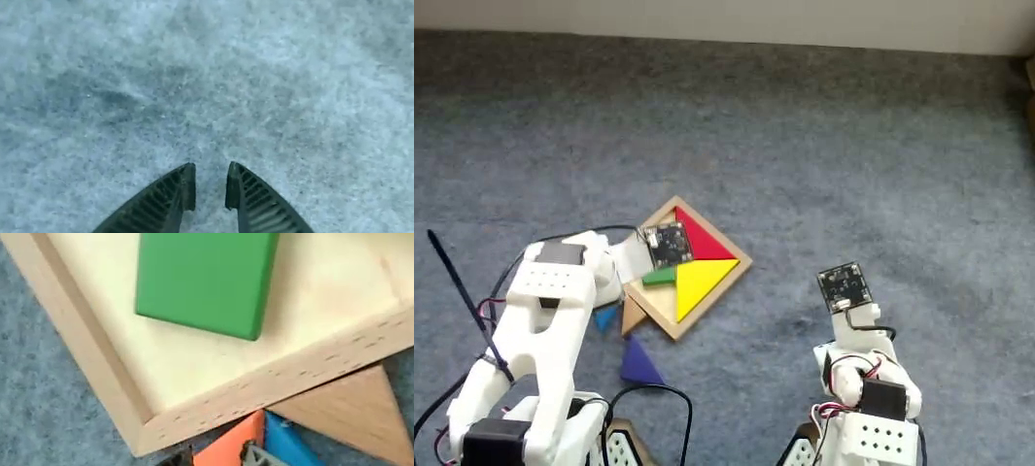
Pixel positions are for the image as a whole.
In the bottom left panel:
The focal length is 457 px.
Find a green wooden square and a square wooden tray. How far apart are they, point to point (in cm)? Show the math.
Green wooden square: at (209, 257), depth ≈ 11.7 cm
Square wooden tray: at (56, 294), depth ≈ 13.4 cm
Difference across the image ≈ 4.5 cm
Depth difference = 13.4 - 11.7 = 1.7 cm
Straight-line distance = sqrt(difference across the image^2 + depth difference^2) = sqrt(4.5^2 + 1.7^2) = 4.8 cm
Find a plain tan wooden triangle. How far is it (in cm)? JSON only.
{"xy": [353, 415], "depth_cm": 12.4}
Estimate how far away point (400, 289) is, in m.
0.112
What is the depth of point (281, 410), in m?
0.129
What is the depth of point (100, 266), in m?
0.134
